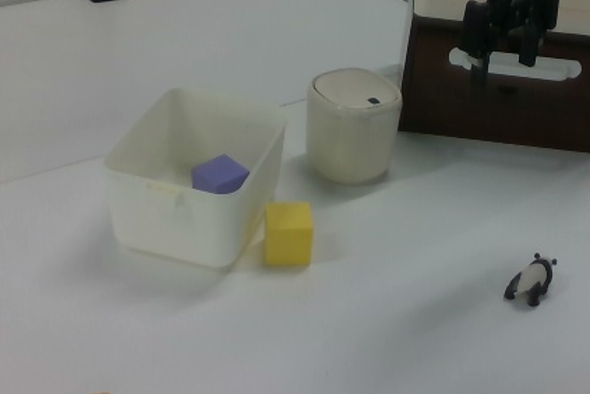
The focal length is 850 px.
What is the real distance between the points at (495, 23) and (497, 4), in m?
0.030
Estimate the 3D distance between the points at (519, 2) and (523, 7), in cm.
1.2
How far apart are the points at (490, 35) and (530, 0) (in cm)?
6.6
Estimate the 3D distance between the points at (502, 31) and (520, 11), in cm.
3.1
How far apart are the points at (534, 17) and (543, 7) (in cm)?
4.3
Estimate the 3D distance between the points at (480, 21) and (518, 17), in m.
0.056
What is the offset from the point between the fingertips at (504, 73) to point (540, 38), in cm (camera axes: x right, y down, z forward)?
4.6, -4.4, 0.6
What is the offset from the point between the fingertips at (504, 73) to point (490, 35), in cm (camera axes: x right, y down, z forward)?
-2.8, -3.7, -5.9
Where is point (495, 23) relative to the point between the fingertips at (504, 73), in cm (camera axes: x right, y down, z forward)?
-2.0, -5.3, -5.4
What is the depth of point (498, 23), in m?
0.986
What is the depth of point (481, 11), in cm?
95.1
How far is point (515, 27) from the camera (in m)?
1.002
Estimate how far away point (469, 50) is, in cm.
97.8
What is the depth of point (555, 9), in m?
1.036
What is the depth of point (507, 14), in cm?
98.1
